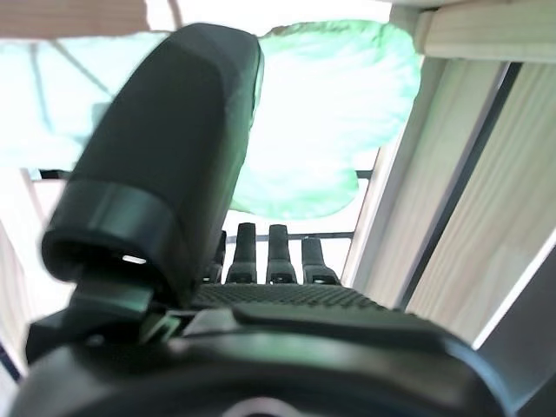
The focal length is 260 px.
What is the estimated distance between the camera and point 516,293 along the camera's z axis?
0.575ft

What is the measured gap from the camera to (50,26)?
0.169 meters

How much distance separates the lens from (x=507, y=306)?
18.2 cm

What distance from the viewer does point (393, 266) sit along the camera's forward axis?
27.3 centimetres

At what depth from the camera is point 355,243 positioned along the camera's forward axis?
0.988 feet

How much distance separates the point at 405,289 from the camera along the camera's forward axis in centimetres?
26.1

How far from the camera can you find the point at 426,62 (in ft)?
0.690
